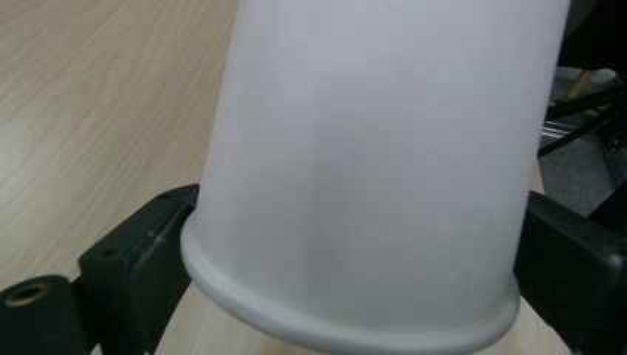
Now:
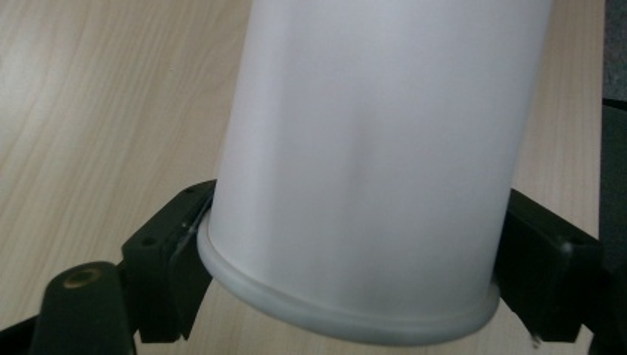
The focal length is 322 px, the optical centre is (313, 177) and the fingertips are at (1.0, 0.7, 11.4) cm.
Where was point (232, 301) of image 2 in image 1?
out of view
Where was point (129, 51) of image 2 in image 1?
[126, 139]
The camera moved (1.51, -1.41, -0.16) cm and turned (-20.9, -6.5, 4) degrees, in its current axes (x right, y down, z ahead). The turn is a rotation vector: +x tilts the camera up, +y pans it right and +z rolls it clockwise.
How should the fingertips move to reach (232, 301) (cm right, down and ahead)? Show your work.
Match in image 1: out of view, so can't triangulate
Depth by eye ≈ 18.9 cm
Right of the camera = (x - centre x) * depth / focal length = (232 - 313) * 18.9 / 322 = -4.8 cm
Down from the camera = (y - centre y) * depth / focal length = (301 - 177) * 18.9 / 322 = 7.3 cm
From the fingertips = (right, down, depth) - fingertips = (-4.8, 7.3, 18.9) - (1.0, 0.7, 11.4) = (-5.8, 6.6, 7.5) cm
If I closed now, would that point be between the fingertips? no
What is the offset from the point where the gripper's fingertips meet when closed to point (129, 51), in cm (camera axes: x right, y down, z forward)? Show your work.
Match in image 1: (126, 139)
Lens distortion: small, but the parallax is too slight for a reliable depth
Depth by eye ≈ 22.8 cm
Right of the camera ≈ -13.2 cm
Down from the camera ≈ -9.1 cm
From the fingertips = (right, down, depth) - fingertips = (-13.2, -9.1, 22.8) - (1.0, 0.7, 11.4) = (-14.2, -9.8, 11.4) cm
If I closed now, would that point be between the fingertips? no
